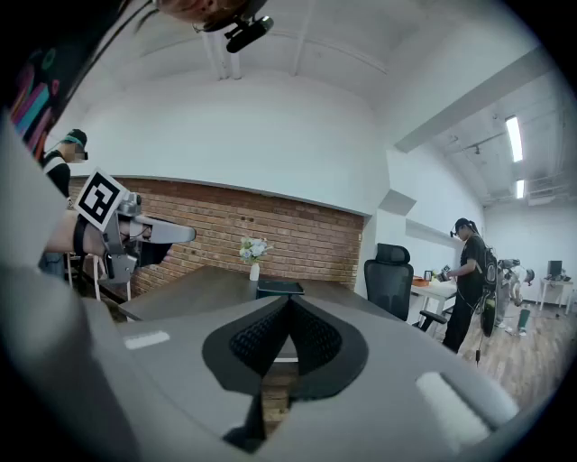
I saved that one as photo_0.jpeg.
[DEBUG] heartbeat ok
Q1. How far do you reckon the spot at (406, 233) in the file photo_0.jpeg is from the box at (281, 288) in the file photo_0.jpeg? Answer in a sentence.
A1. From the spot at (406, 233) in the file photo_0.jpeg to the box at (281, 288) in the file photo_0.jpeg it is 160.6 centimetres.

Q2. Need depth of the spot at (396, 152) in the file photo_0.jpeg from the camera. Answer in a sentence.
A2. Along the camera's viewing axis, the spot at (396, 152) in the file photo_0.jpeg is 99.3 centimetres out.

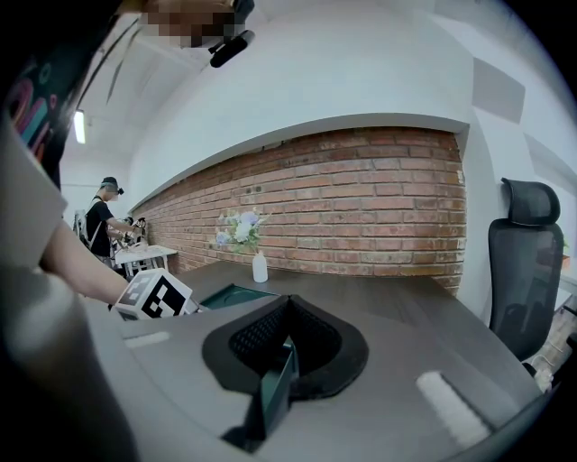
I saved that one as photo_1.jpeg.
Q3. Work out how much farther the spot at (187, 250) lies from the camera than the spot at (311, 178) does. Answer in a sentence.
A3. The spot at (187, 250) is farther from the camera than the spot at (311, 178) by 46.4 centimetres.

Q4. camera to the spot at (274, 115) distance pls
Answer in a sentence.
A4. Looking through the camera, the spot at (274, 115) is about 50.9 centimetres away.

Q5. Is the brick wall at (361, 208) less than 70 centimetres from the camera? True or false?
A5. True.

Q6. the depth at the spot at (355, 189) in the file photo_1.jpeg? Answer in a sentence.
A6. The distance between the lens and the spot at (355, 189) in the file photo_1.jpeg is 54.2 centimetres.

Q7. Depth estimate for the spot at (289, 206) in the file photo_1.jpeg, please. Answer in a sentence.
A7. The camera is separated from the spot at (289, 206) in the file photo_1.jpeg by 66.3 centimetres.

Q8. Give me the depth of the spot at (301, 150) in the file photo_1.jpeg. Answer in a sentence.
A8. The z-distance from the camera to the spot at (301, 150) in the file photo_1.jpeg is 61.9 centimetres.

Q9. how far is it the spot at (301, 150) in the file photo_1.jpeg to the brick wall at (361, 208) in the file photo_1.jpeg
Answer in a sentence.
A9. The direct distance between the spot at (301, 150) in the file photo_1.jpeg and the brick wall at (361, 208) in the file photo_1.jpeg works out to 40.0 centimetres.

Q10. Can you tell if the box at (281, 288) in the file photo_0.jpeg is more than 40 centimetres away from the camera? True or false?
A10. True.

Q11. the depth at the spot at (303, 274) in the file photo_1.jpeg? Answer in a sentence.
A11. Measured from the camera, the spot at (303, 274) in the file photo_1.jpeg is 62.1 centimetres away.

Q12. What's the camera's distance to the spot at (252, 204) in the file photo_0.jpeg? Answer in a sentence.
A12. By my estimate, the spot at (252, 204) in the file photo_0.jpeg is 110.0 centimetres from the camera.

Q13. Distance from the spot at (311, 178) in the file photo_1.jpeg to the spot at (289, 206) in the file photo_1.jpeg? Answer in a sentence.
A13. The estimated distance from the spot at (311, 178) in the file photo_1.jpeg to the spot at (289, 206) in the file photo_1.jpeg is 17.0 centimetres.

